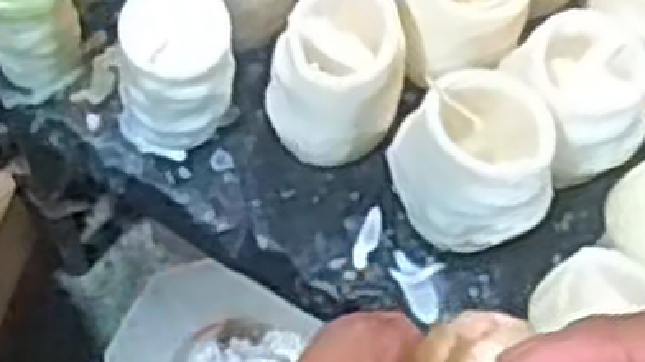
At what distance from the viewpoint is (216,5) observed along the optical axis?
0.66 m

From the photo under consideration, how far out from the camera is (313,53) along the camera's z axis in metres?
0.66

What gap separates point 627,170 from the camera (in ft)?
2.35

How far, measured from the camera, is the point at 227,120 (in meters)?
0.76

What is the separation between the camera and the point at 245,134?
2.464 ft

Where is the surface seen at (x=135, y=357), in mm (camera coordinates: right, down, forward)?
(-175, 165, 1217)

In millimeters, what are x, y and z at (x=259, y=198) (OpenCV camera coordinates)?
(-36, 10, 743)

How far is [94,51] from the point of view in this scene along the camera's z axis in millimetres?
761

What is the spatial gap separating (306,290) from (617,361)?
47.5cm

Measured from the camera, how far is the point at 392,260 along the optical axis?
0.73m

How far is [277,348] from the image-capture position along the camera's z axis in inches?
53.55

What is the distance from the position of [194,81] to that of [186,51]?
0.056 feet

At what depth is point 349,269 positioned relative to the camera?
73.2 centimetres

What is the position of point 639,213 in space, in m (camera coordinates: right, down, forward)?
(0.166, 0.017, 0.689)
